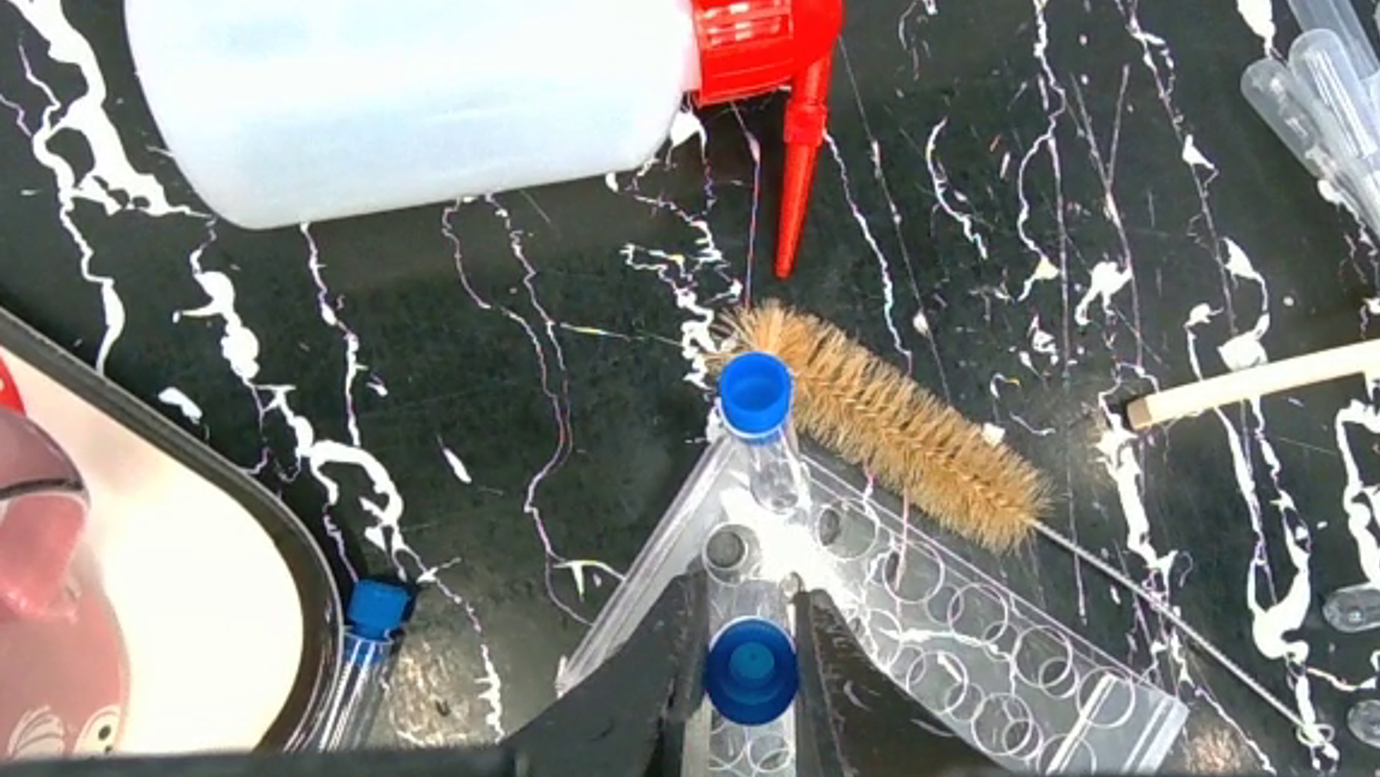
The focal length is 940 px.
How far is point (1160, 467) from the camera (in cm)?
26.4
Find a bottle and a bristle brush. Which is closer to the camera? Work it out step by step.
Bottle: at (388, 61), depth ≈ 19.2 cm
Bristle brush: at (861, 410), depth ≈ 23.6 cm
Depths: 19.2 < 23.6
Closer: bottle
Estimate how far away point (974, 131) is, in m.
0.261
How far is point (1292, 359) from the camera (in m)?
0.269
